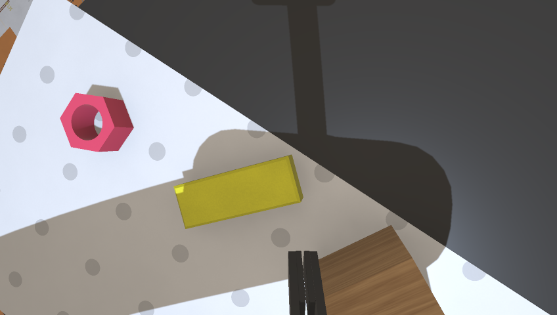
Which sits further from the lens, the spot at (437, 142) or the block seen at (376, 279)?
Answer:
My answer is the spot at (437, 142).
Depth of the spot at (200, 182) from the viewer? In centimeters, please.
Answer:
It's roughly 16.4cm from the lens.
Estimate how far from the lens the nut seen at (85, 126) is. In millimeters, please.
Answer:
Around 186mm.
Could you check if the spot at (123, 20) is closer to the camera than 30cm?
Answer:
yes
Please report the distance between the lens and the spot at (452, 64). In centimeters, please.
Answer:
Around 15.3cm.
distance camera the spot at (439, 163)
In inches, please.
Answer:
Approximately 6.2in.
